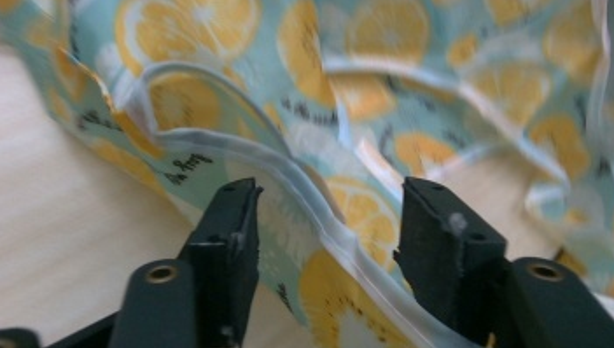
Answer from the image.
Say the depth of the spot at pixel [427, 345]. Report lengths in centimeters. 8 cm
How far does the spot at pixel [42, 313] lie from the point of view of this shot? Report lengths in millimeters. 139 mm
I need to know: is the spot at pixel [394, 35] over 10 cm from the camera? Yes
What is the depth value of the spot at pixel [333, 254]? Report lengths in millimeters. 88 mm
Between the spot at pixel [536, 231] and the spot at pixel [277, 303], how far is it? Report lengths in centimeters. 14 cm
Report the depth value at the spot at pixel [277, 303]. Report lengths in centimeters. 16 cm
